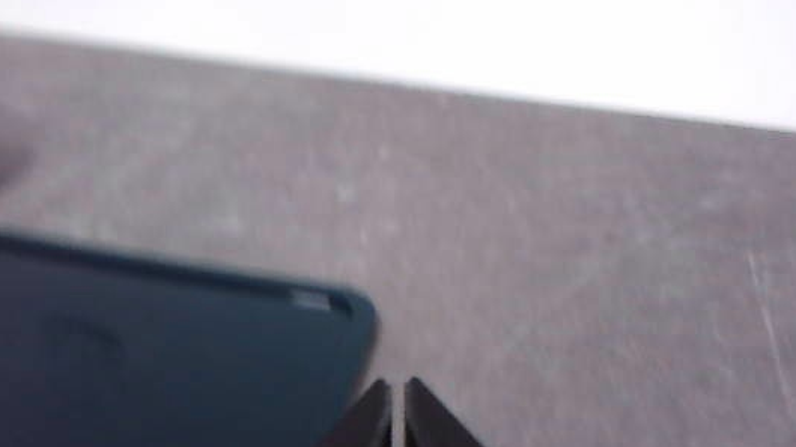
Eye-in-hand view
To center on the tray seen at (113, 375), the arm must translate left.
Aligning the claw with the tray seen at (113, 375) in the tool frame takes 12.5 cm left and 9.6 cm down.
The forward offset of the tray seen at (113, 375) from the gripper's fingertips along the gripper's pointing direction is 15.6 cm.
